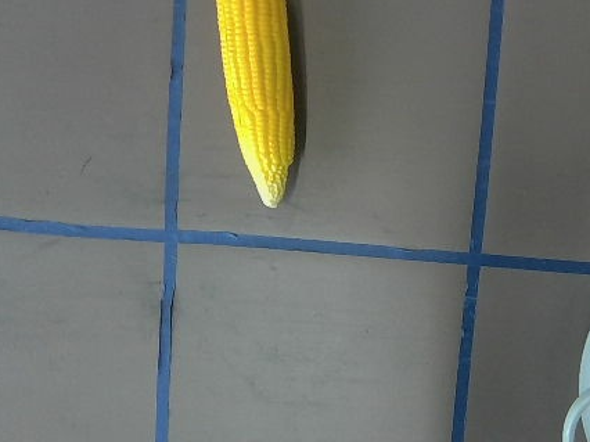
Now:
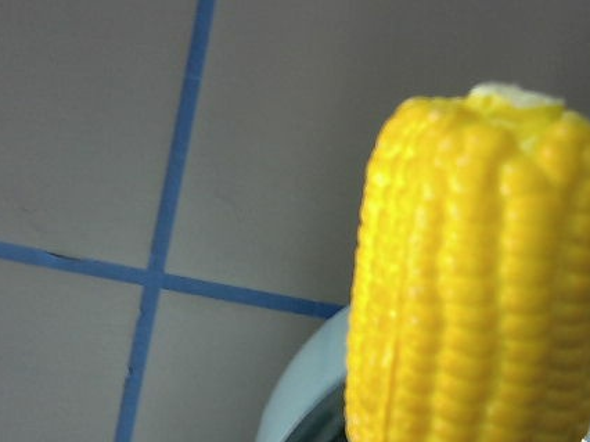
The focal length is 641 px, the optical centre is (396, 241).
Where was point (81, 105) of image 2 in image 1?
[410, 136]
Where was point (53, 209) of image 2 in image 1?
[396, 215]
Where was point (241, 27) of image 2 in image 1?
[524, 60]
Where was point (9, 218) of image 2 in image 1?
[365, 226]
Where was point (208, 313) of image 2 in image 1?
[517, 280]
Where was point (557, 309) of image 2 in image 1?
moved
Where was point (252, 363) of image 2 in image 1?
[554, 315]
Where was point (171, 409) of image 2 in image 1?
[495, 356]
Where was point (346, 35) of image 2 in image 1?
out of view
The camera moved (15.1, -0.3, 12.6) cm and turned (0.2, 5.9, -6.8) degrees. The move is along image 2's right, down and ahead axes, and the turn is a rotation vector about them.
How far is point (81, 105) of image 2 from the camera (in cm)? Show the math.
In image 1: (410, 136)
Lens distortion: small
Without the rotation = (410, 136) rotated by (-0.2, -5.9, 6.8) degrees = (356, 137)
Parallax in x = 356 - 81 = 275 px
Pixels from centre = 356 - 396 = -40 px
Depth = (focal length * move right - pixels from centre * move ahead) / parallax = (641 * 15.1 - (-40) * 12.6) / 275 = (9679.1 - (-504)) / 275 = 10183.1 / 275 = 37.0 cm
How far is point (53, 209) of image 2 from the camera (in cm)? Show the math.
In image 1: (396, 215)
Lens distortion: small
Without the rotation = (396, 215) rotated by (-0.2, -5.9, 6.8) degrees = (333, 213)
Parallax in x = 333 - 53 = 280 px
Pixels from centre = 333 - 396 = -63 px
Depth = (focal length * move right - pixels from centre * move ahead) / parallax = (641 * 15.1 - (-63) * 12.6) / 280 = (9679.1 - (-793.8)) / 280 = 10472.9 / 280 = 37.4 cm
